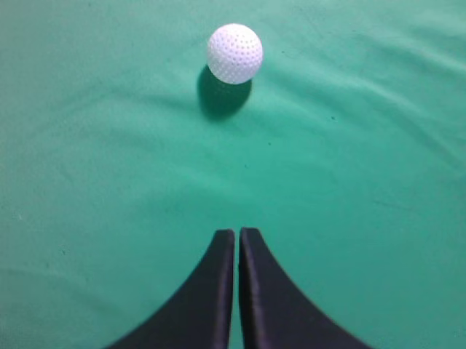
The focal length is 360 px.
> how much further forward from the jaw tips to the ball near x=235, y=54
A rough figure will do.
About 0.15 m
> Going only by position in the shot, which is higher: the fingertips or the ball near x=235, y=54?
The ball near x=235, y=54
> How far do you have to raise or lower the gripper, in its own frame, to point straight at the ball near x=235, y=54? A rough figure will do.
0.05 m up
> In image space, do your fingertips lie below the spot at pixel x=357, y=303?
No
